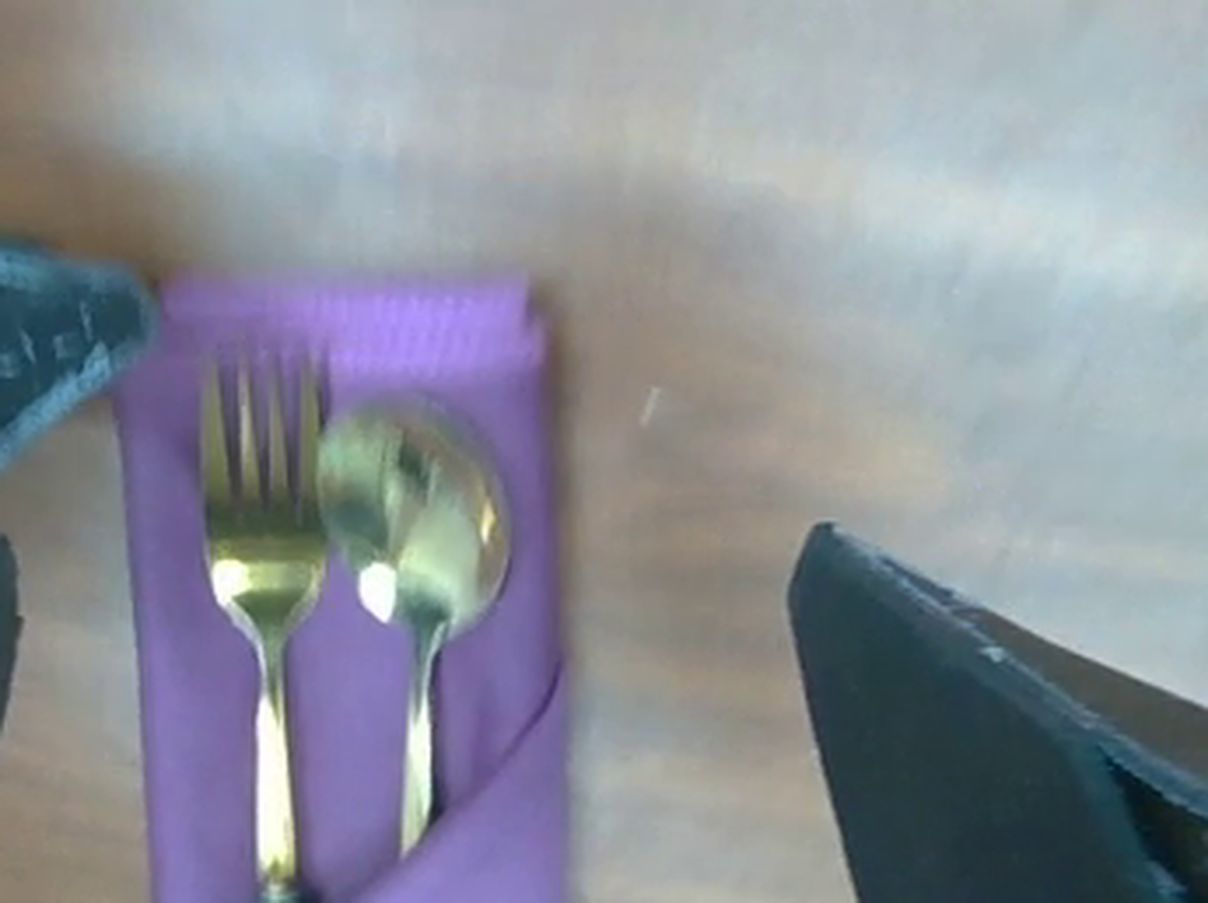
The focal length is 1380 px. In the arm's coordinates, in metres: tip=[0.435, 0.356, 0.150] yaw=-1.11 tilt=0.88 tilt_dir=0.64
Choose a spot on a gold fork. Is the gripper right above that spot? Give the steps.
Gold fork: at (260, 554)
Spot straight below the gripper: (528, 486)
Error right in the picture ≈ -0.053 m
Error up in the picture ≈ -0.014 m
Picture right, in the arm's axes = (cos(yaw), sin(yaw)) = (cos(-1.11), sin(-1.11)) = (0.445, -0.896)
Picture up, in the arm's axes = (-sin(yaw), cos(yaw)) = (0.896, 0.445)
Move = error right · picture right + error up · picture up = -0.053 · (0.445, -0.896) + (-0.014) · (0.896, 0.445) = (-0.036, 0.041) m
New position = tip + move = (0.435, 0.356) + (-0.036, 0.041) = (0.399, 0.397) m
Length of the move = √((-0.036)² + 0.041²) = 0.055 m
Lined up (within 0.02 m)? 0.055 ≥ 0.02, so no
